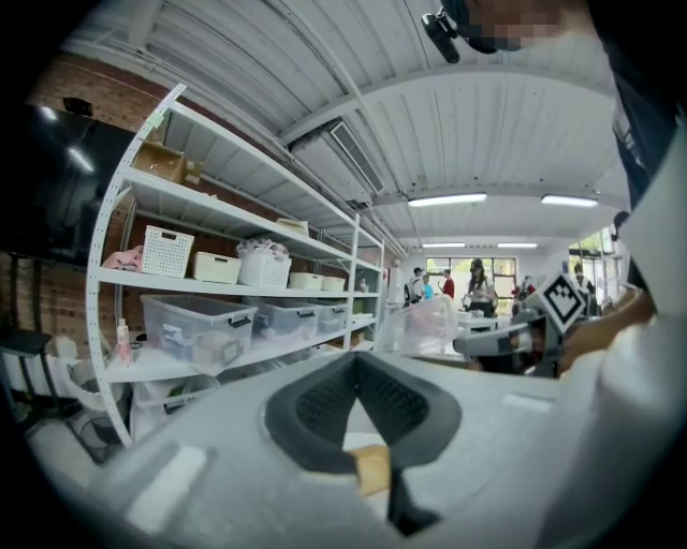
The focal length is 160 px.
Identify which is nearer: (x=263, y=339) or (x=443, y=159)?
(x=263, y=339)

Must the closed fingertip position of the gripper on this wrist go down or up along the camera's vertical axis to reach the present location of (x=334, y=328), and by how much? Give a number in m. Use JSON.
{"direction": "down", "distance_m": 0.509}

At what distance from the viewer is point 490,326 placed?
1599 millimetres

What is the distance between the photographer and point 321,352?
1.592 metres

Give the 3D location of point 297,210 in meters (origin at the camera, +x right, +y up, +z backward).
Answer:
(-0.554, 0.660, -1.623)

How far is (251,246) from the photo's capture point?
968 mm

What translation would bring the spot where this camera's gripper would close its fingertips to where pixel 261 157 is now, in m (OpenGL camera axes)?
(-0.557, 0.772, -0.698)

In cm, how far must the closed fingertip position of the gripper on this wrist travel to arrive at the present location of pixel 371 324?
260.4

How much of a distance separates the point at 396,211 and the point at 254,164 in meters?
2.988

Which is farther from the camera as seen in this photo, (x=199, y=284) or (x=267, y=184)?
(x=267, y=184)

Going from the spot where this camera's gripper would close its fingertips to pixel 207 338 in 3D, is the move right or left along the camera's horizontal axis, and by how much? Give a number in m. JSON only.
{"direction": "left", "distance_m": 0.623}

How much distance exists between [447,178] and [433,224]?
5.767 feet

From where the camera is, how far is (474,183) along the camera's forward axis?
79.02 inches

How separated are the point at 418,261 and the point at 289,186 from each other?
15.824 feet

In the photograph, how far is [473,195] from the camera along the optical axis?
5.947 feet

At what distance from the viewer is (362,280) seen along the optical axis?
229.1 cm

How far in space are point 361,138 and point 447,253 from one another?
4644 mm

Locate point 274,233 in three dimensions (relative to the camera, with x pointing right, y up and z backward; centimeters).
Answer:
(-54.2, 28.2, -108.4)

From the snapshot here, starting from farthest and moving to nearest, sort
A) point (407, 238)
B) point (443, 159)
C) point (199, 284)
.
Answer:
point (407, 238)
point (443, 159)
point (199, 284)

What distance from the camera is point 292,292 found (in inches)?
43.35

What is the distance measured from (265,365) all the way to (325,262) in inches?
60.15

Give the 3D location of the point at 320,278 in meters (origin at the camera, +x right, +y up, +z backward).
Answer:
(-0.273, -0.055, -1.486)

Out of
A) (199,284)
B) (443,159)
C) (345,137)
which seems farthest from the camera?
(443,159)

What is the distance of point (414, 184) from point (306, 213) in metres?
1.862

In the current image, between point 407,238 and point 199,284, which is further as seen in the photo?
point 407,238

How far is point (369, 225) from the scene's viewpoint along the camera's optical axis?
10.699ft

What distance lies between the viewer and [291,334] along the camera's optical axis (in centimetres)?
112.4
